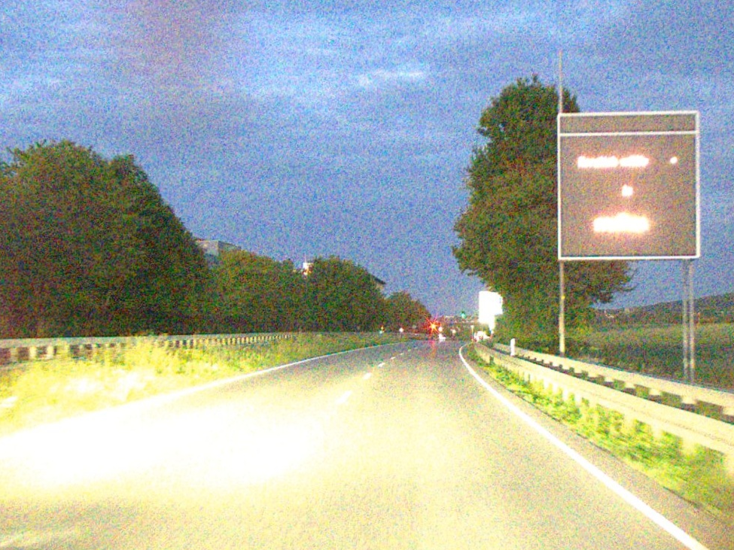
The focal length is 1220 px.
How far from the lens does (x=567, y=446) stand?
1592 centimetres

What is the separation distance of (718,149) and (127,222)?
44.3 meters

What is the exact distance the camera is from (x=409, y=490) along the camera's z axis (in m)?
11.4

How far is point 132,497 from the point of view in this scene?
427 inches

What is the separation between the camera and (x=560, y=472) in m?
12.9

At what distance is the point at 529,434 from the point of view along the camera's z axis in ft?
58.0

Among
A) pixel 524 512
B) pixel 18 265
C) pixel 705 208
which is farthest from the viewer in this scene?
pixel 18 265

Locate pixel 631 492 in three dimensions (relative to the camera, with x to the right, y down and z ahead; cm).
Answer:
(253, 198, 1144)

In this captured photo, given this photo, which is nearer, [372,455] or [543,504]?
[543,504]

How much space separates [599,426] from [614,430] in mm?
1673

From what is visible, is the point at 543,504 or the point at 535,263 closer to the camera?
the point at 543,504

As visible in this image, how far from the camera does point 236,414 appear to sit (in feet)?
68.2

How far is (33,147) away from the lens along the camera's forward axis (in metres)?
72.7

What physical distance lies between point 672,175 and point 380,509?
22.7 meters

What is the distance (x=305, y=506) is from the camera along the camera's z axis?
1054 centimetres

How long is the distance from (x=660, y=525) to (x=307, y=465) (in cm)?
492

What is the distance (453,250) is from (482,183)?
20.8 metres

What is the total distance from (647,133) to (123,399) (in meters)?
15.3

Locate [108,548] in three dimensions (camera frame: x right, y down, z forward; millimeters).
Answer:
(-1782, 1800, 8416)

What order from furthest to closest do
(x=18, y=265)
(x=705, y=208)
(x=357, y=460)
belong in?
(x=18, y=265) → (x=705, y=208) → (x=357, y=460)

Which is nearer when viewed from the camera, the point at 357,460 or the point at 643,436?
the point at 357,460

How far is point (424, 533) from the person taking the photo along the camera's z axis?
29.6ft

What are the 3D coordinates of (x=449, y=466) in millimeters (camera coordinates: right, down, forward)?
(916, 2042, 13488)
